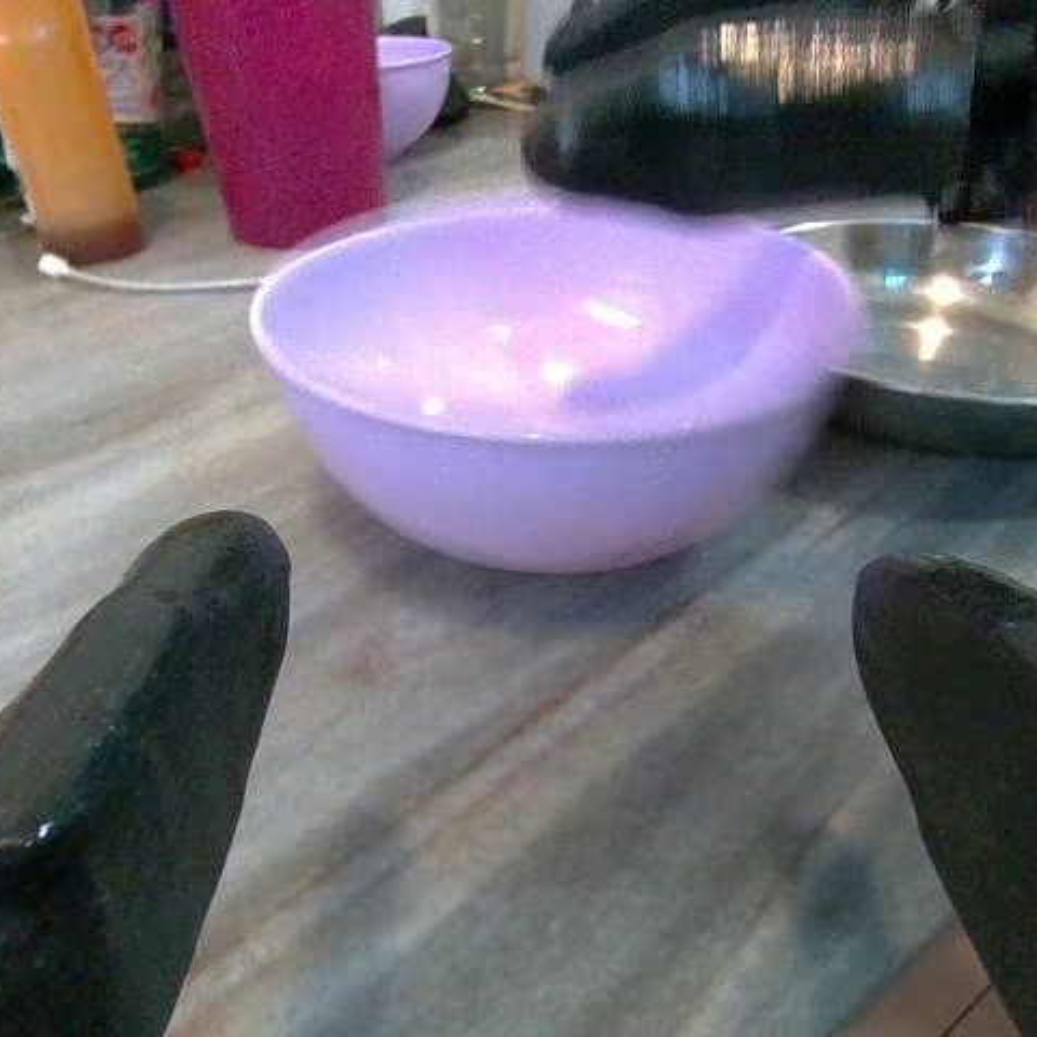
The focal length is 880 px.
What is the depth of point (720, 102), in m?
0.118
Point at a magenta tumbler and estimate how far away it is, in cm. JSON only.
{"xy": [284, 74], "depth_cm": 39.1}
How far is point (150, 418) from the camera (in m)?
0.297
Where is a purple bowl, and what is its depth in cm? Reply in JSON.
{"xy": [420, 98], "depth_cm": 53.4}
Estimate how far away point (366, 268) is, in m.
0.263
